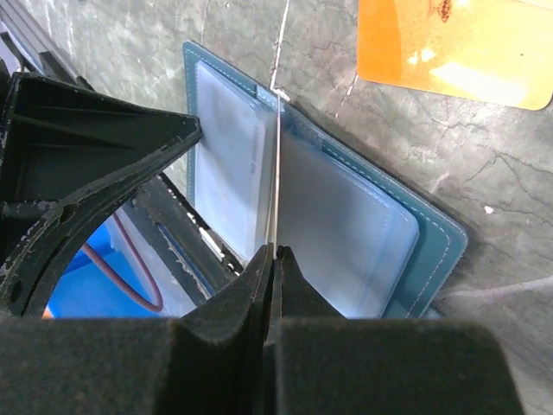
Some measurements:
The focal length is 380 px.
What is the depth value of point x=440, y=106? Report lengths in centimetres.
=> 10.1 centimetres.
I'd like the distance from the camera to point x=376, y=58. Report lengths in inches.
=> 4.3 inches.
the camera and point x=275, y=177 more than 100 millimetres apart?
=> Yes.
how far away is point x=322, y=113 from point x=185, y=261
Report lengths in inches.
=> 9.0 inches.
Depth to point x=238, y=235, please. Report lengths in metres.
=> 0.213 metres.
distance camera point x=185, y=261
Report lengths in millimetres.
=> 328 millimetres.
